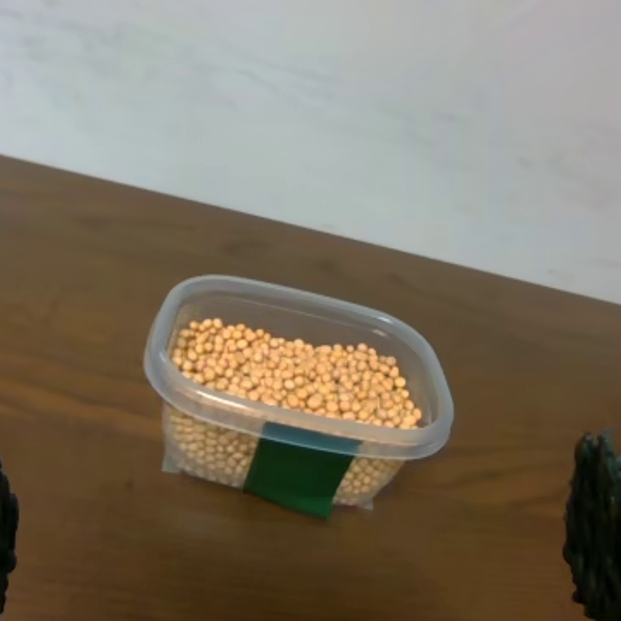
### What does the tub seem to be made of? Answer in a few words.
Clear plastic

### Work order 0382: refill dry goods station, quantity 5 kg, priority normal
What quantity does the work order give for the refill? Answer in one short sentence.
The work order gives a quantity of 5 kg.

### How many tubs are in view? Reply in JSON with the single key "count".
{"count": 1}

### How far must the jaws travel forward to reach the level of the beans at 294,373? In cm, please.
19.2 cm.

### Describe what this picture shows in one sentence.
An open container filled with small, round, pale tan beans sits on a brown wood-grain surface in front of a whitish background, with dark gripper tips at the edges.

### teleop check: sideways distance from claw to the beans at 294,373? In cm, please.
0.7 cm right or so.

